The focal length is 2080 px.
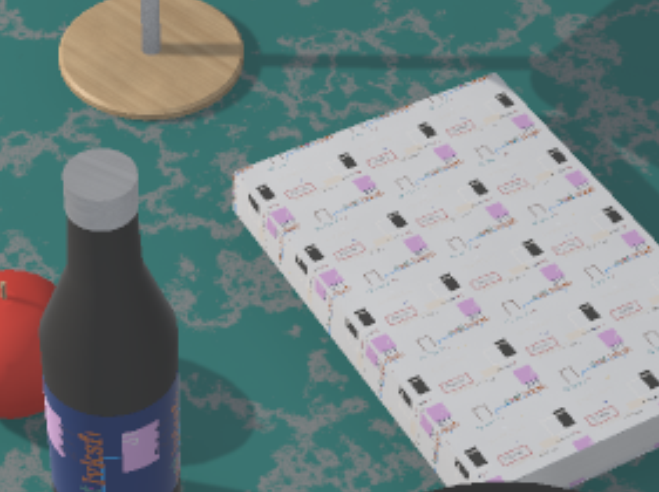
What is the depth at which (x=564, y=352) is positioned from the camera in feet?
3.407

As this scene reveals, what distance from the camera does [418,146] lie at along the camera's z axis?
1.137 m

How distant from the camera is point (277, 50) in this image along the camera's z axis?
1231mm

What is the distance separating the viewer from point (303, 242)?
42.65 inches

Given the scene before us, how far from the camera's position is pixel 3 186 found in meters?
1.144

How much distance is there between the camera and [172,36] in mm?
1224

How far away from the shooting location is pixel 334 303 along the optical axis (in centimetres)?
105.8

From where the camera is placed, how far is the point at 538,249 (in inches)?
42.79

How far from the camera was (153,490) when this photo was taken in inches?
36.88
